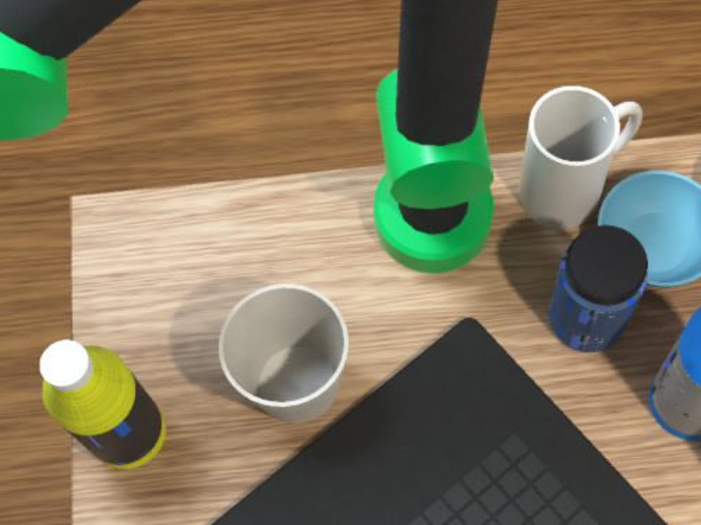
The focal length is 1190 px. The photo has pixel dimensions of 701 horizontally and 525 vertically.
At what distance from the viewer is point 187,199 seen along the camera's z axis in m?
1.00

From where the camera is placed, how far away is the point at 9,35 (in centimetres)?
61.7

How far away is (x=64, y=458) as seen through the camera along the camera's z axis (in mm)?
1753

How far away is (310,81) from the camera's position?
6.481 feet

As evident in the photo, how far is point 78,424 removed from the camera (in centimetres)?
80.4

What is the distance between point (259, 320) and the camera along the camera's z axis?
0.89 metres

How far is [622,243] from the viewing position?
2.748 feet

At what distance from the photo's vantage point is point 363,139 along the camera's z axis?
1927 millimetres
